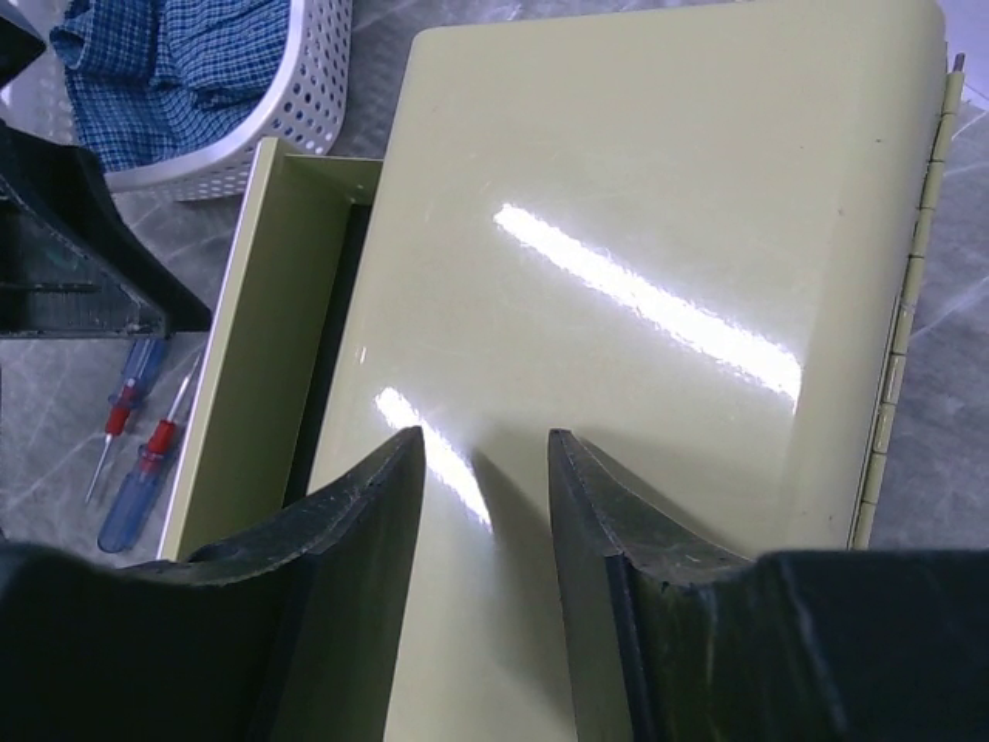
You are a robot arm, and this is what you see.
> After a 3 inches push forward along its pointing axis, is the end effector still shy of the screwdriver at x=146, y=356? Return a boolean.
true
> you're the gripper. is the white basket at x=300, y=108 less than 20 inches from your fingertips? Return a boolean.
true
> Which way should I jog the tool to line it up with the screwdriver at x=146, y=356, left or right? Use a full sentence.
The screwdriver at x=146, y=356 is positioned to the gripper's left.
